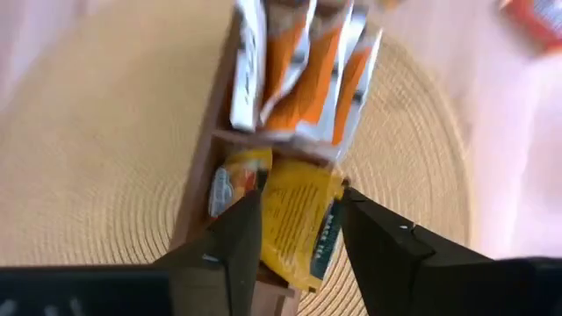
**Question:** Is the gripper pointing at the yellow-and-green sachet seen at (303, 224) tightly enough, meaning within 16 mm? Write 1 for yes and 0 for no.
**Answer:** 0

**Question:** Along the approach direction, how far must the gripper still advance to reach the yellow-and-green sachet seen at (303, 224)? Report lengths in mm.
**Answer:** 33

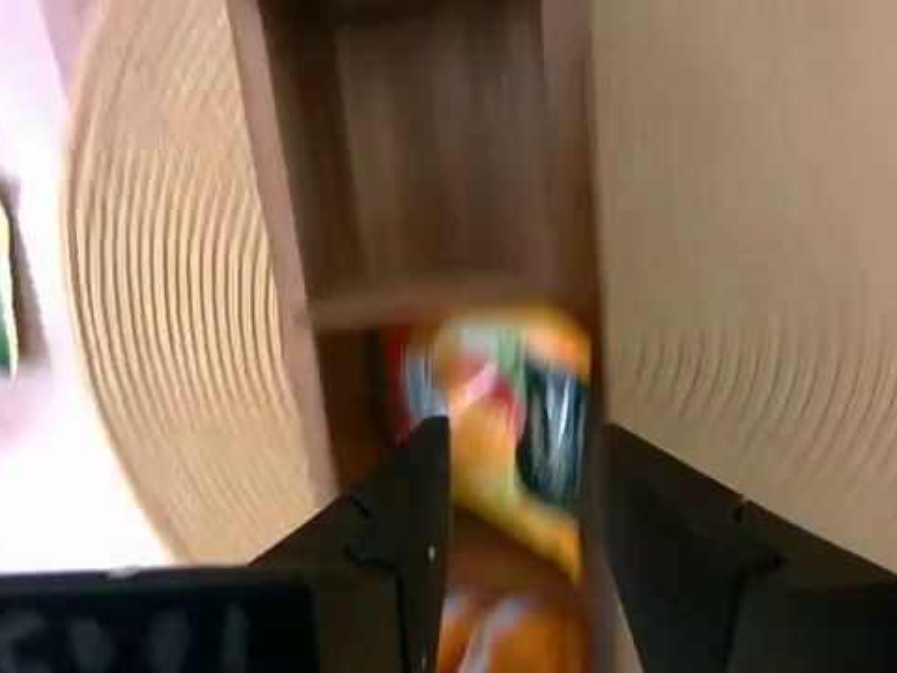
**Question:** Along the approach direction, how far must the gripper still advance to reach the orange sachet seen at (507, 421)? Report lengths in mm.
**Answer:** 32

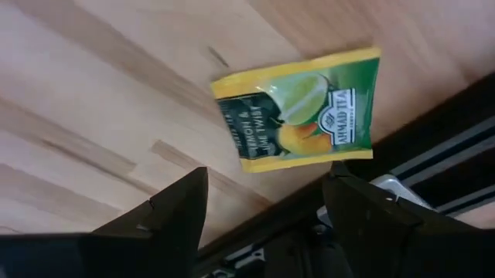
**Question:** Along the approach direction, how far must the gripper still advance to reach the green-and-yellow flat square tea sachet seen at (303, 110)? Report lengths in mm.
**Answer:** 29

